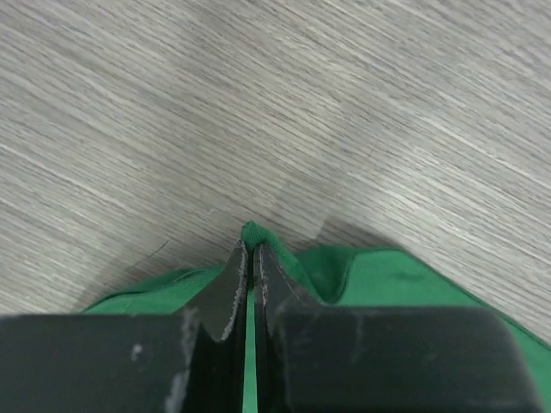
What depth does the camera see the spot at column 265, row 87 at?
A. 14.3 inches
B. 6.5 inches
B. 6.5 inches
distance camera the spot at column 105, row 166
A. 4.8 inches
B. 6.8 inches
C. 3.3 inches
B. 6.8 inches
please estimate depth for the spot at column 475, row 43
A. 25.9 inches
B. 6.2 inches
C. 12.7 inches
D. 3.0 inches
B. 6.2 inches
